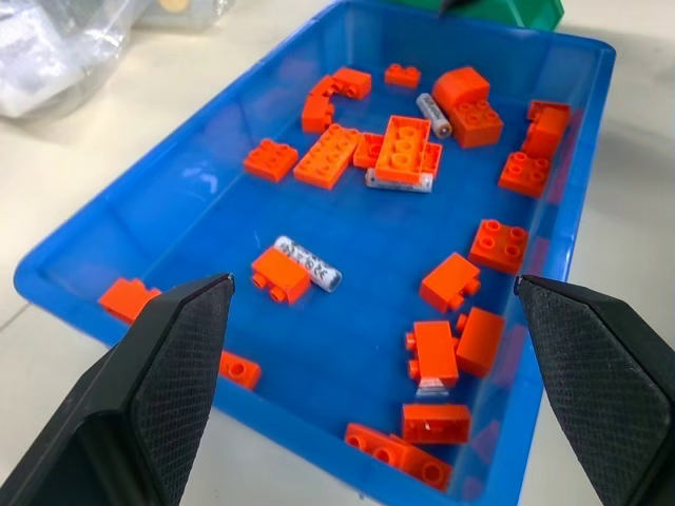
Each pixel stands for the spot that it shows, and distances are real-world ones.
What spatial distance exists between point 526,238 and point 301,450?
189 mm

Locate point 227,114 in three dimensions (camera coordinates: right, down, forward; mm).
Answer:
(-72, -95, 276)

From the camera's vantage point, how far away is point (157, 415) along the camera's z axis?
0.204 feet

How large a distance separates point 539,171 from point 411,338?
0.540ft

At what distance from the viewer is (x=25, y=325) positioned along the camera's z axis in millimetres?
242

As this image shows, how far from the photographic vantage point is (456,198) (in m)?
0.29

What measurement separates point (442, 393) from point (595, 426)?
138mm

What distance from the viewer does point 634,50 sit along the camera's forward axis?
42.4cm

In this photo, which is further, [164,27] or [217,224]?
[164,27]

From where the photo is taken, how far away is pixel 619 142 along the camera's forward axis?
0.33 metres

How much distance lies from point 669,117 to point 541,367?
1.232ft

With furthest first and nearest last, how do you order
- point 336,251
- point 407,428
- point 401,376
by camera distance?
point 336,251 > point 401,376 > point 407,428

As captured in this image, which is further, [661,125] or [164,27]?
[164,27]

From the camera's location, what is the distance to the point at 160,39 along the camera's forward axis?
0.47 m

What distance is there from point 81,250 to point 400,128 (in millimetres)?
221

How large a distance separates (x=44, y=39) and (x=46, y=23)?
14 mm

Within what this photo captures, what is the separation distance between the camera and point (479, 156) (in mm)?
312

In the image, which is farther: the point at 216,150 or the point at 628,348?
the point at 216,150

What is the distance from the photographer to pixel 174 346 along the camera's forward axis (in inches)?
2.71

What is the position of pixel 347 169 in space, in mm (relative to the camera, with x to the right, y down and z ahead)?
(8, -65, 309)

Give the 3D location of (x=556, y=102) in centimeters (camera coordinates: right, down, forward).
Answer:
(17.6, -12.3, 33.0)

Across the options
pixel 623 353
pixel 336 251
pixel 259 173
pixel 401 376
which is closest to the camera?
pixel 623 353

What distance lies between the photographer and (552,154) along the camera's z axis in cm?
29.4
